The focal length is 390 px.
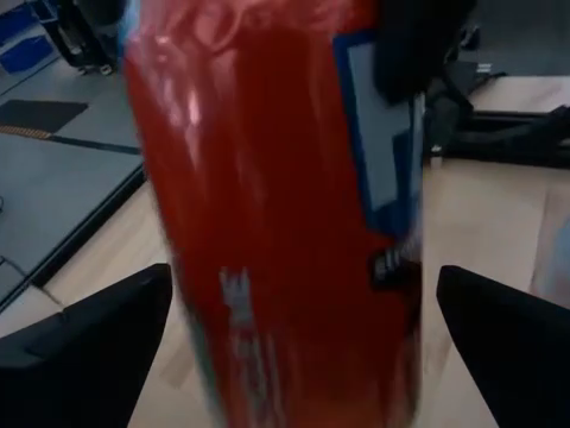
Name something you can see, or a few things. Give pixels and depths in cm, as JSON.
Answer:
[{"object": "red can", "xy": [260, 178], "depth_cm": 7.2}]

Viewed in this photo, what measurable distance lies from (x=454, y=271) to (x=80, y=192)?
2.267 metres

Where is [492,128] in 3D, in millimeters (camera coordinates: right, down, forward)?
(244, -100, 459)

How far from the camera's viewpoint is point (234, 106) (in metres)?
0.068

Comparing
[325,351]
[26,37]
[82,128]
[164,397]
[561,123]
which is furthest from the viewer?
[26,37]

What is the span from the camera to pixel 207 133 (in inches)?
2.78

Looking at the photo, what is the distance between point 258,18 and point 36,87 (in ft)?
14.192

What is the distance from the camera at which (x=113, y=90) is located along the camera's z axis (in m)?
2.956

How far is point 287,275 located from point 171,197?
29 mm

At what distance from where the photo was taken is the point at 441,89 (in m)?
0.474

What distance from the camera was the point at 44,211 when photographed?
6.569ft

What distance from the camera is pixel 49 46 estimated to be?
3.806 m

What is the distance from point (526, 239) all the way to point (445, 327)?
12.1 cm

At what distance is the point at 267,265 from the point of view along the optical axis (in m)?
0.079

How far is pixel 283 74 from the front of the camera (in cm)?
6.6

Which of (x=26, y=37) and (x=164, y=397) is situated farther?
(x=26, y=37)

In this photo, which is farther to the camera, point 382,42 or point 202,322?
point 202,322

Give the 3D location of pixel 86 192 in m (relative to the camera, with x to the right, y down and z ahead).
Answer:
(-1.073, -0.119, 2.034)
